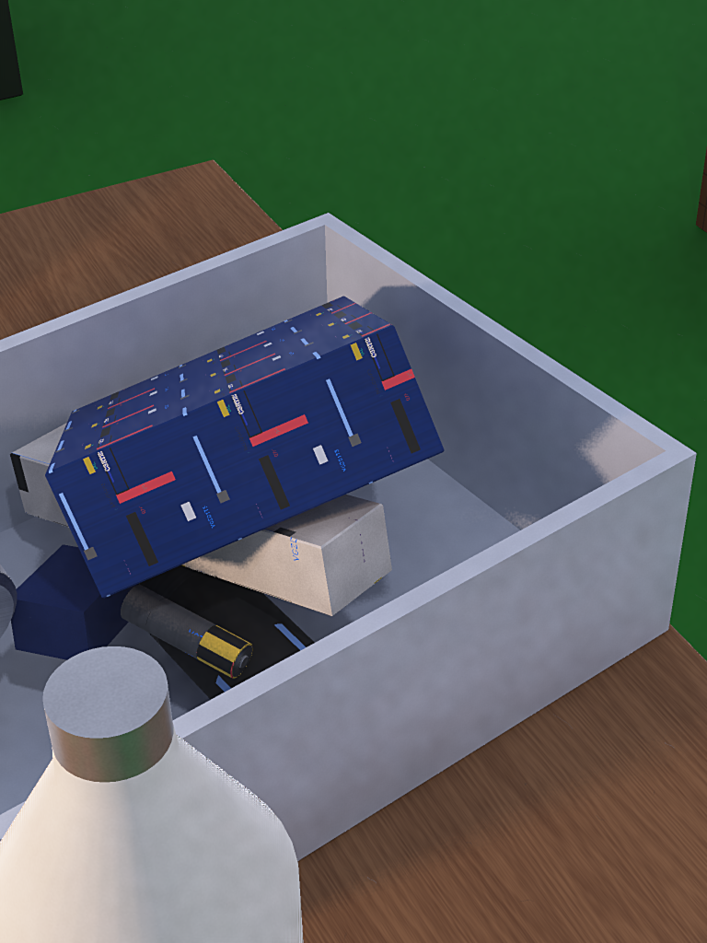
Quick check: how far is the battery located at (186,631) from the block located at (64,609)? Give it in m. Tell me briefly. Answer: Estimated: 0.060 m.
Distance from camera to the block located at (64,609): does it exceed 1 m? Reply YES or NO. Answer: NO
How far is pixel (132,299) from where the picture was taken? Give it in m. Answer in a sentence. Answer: That's 0.857 m.
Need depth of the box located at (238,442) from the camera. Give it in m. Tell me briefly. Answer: Close to 0.687 m.
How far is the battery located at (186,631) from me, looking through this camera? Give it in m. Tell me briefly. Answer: Maybe 0.720 m.
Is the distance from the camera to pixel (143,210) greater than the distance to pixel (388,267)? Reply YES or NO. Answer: YES
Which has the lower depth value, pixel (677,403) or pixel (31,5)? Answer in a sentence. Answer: Pixel (677,403) is closest.
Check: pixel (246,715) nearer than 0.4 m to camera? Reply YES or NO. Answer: NO
